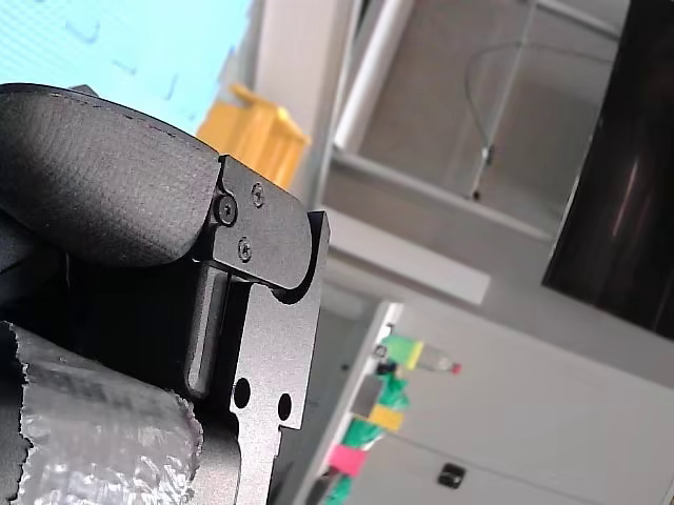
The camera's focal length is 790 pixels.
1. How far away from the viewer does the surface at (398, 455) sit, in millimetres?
1709 millimetres
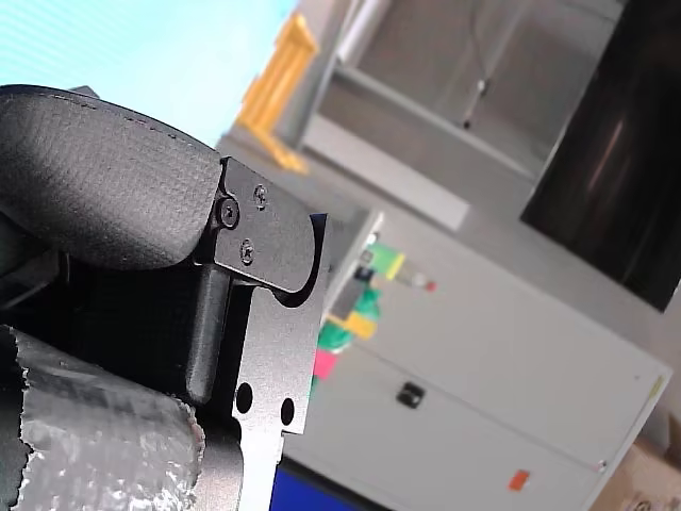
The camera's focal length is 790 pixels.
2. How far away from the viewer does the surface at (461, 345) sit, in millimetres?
1824 millimetres
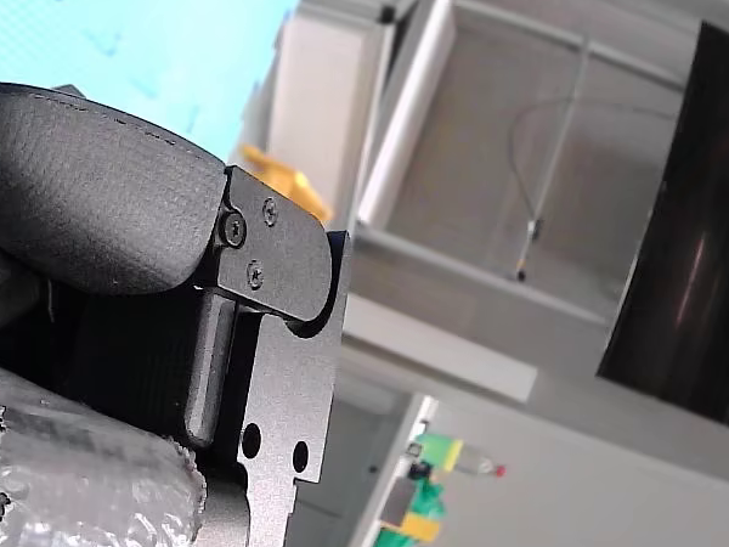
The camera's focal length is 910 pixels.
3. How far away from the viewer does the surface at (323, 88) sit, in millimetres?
1498 millimetres
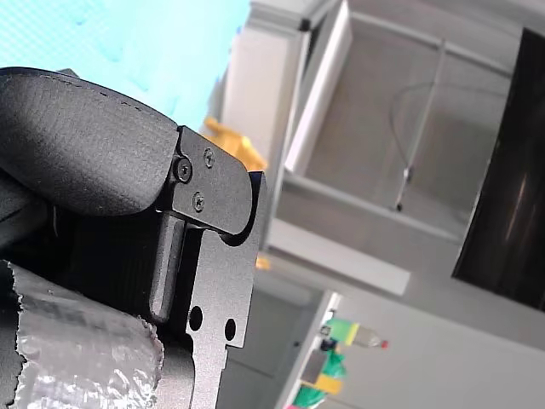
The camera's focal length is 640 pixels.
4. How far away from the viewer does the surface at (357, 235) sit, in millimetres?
1812 millimetres
